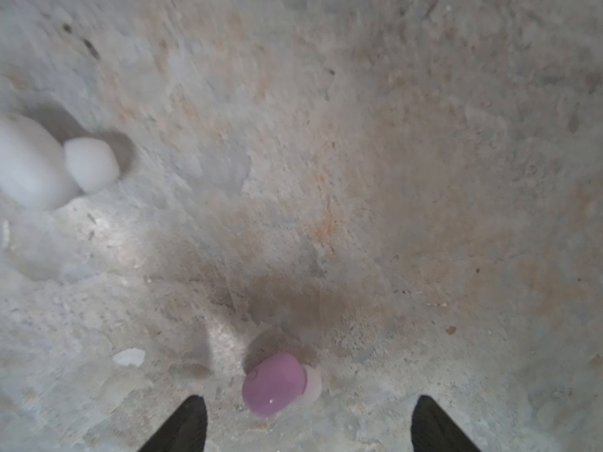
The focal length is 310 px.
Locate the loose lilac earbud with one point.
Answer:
(271, 385)

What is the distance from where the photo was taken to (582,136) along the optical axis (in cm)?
11.1

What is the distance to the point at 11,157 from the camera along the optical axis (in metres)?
0.07

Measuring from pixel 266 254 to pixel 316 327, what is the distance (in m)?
0.03

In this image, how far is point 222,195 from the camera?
91mm

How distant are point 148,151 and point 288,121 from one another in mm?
39

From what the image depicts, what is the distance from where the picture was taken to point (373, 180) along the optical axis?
0.10 meters

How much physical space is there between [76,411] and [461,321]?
14.2 cm

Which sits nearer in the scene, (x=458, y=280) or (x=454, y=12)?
(x=454, y=12)

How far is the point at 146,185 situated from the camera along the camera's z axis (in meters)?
0.09

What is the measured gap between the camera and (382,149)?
3.83 inches

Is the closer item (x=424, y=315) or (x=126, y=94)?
(x=126, y=94)

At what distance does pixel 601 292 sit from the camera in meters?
0.13

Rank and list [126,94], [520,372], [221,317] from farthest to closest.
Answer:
[520,372] > [221,317] > [126,94]

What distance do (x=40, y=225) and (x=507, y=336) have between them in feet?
0.56

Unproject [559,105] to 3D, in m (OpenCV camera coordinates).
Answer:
(0.088, -0.038, 0.106)

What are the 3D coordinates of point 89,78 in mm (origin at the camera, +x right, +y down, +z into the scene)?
(-53, -34, 78)

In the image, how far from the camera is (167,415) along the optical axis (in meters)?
0.11
